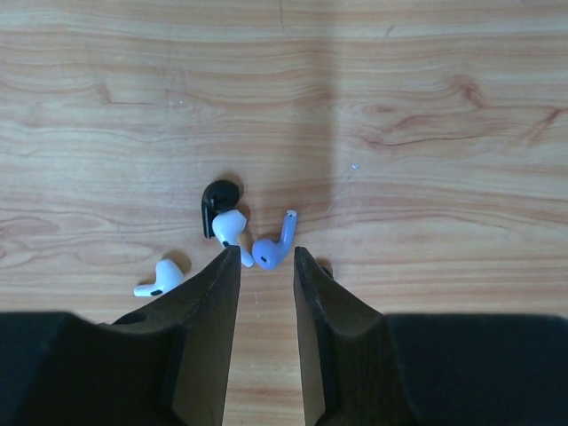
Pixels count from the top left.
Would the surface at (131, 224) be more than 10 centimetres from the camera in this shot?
yes

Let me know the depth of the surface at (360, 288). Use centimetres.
19 centimetres

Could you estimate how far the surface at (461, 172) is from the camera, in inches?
6 inches

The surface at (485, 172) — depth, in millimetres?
163 millimetres

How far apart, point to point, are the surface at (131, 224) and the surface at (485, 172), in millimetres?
178 millimetres

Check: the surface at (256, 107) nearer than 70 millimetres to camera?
no

